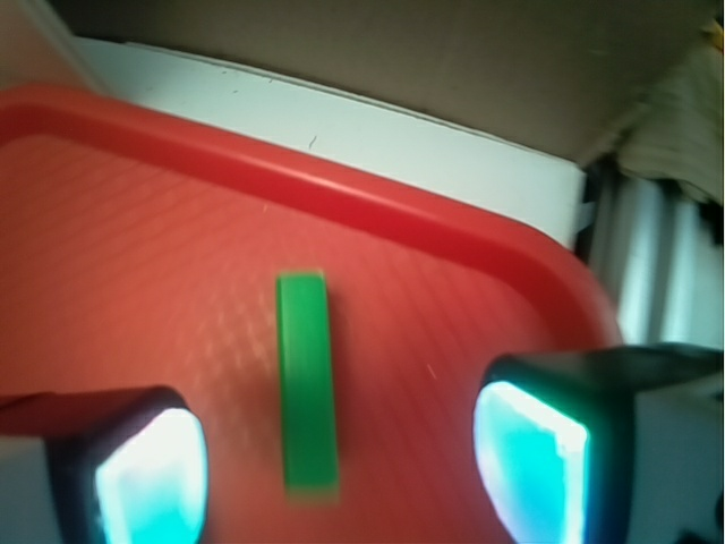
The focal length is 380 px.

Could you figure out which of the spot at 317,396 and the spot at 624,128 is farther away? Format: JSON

{"estimate": "spot at 624,128"}

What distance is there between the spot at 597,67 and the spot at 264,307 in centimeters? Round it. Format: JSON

{"estimate_cm": 14}

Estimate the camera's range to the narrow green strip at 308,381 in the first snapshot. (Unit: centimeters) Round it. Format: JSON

{"estimate_cm": 10}

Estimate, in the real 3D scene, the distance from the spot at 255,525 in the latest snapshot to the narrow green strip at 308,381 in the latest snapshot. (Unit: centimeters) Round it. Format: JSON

{"estimate_cm": 6}

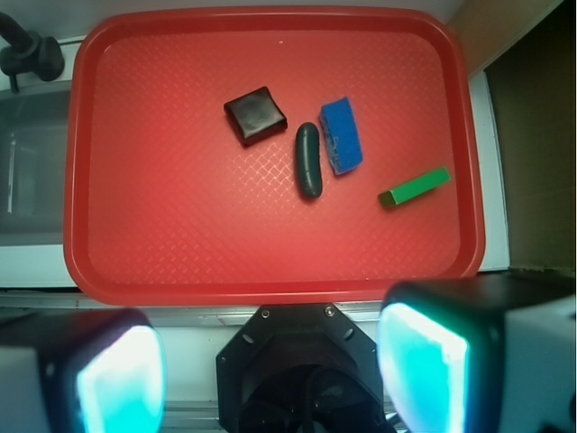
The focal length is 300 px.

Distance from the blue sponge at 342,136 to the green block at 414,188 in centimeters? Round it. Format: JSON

{"estimate_cm": 8}

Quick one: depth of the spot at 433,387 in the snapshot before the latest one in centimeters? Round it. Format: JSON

{"estimate_cm": 13}

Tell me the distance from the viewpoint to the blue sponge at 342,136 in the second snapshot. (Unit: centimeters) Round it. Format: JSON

{"estimate_cm": 29}

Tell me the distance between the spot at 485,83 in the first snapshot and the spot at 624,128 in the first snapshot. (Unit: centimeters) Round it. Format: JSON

{"estimate_cm": 6}

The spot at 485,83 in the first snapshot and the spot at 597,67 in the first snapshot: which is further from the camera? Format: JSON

{"estimate": "spot at 485,83 in the first snapshot"}

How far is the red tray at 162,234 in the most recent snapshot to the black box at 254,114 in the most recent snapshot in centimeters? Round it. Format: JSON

{"estimate_cm": 15}

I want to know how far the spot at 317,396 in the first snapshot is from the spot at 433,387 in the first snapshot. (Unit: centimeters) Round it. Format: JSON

{"estimate_cm": 5}

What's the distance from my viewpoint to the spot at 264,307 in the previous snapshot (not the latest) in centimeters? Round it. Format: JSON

{"estimate_cm": 14}

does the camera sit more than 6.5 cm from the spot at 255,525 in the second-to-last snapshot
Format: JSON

{"estimate": true}

